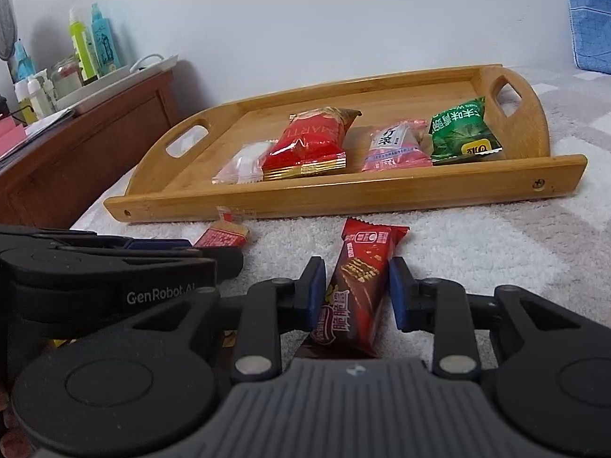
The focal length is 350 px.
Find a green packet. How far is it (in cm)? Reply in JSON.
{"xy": [461, 135], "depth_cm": 22.3}
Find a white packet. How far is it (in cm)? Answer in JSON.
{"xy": [244, 167], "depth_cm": 26.2}
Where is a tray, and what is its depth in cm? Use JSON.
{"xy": [420, 93], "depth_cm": 38.6}
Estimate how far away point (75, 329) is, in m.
0.071
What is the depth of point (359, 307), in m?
0.127
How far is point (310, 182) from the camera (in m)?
0.215
